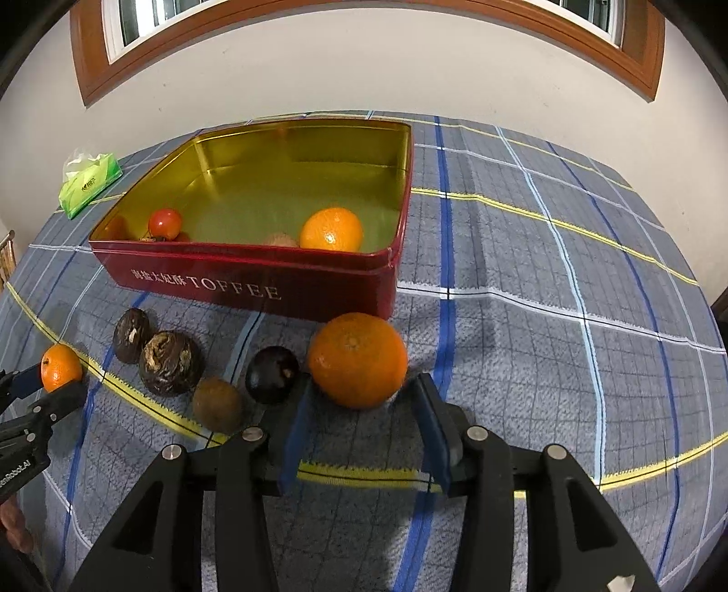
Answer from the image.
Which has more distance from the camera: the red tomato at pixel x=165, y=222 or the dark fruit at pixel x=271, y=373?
the red tomato
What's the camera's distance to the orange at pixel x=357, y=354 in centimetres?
10.5 cm
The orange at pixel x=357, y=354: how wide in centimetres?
3.8 cm
